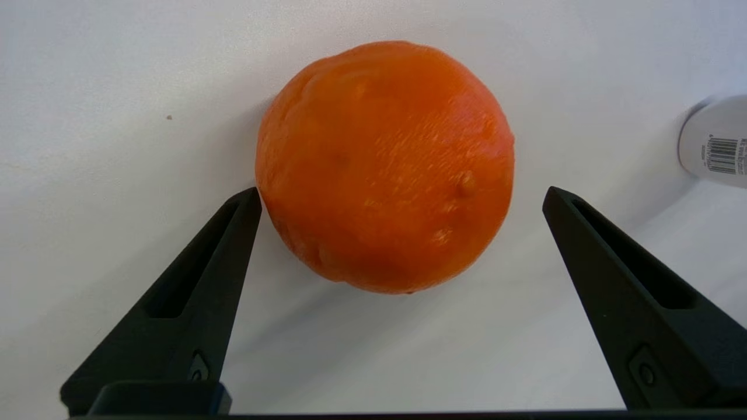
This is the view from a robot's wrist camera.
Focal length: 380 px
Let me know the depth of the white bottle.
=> 19.8 cm.
